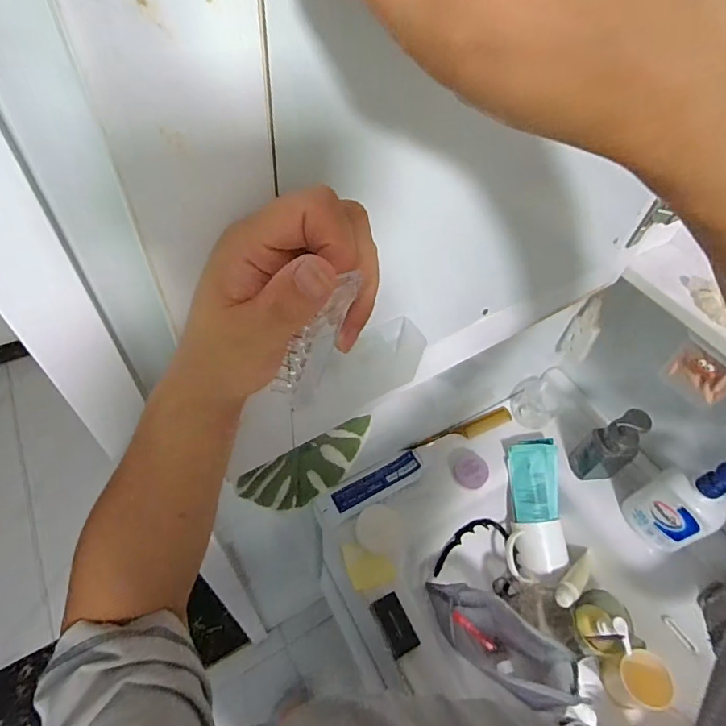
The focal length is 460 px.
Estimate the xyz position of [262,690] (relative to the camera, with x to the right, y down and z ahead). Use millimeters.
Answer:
(-273, 884, 1258)

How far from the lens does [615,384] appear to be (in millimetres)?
782

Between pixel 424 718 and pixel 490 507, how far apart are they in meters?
0.538

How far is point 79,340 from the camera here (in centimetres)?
25.7

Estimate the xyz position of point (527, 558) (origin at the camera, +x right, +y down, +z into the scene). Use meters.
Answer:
(0.269, 0.320, 0.764)

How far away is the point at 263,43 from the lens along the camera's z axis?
15.4cm

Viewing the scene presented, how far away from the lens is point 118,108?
0.141 m

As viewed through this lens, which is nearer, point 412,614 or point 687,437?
point 412,614

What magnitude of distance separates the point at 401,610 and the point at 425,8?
652mm

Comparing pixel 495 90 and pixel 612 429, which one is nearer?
pixel 495 90

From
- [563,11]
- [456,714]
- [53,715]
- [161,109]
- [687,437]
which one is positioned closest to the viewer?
[563,11]

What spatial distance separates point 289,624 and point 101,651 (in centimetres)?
125.6

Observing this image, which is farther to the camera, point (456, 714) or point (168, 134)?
point (456, 714)

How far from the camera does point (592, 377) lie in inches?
31.75

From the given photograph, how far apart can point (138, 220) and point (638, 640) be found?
2.753ft

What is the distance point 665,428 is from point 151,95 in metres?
0.821

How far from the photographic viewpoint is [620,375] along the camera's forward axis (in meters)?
0.769

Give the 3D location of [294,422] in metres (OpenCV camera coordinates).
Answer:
(-0.054, 0.046, 0.360)

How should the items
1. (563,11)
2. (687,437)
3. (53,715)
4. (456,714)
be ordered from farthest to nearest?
(687,437) → (456,714) → (53,715) → (563,11)

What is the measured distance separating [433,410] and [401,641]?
36.1 cm

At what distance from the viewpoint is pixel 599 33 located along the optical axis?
0.123 meters

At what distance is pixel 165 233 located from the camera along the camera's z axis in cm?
18.4

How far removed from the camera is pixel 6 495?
1520 mm
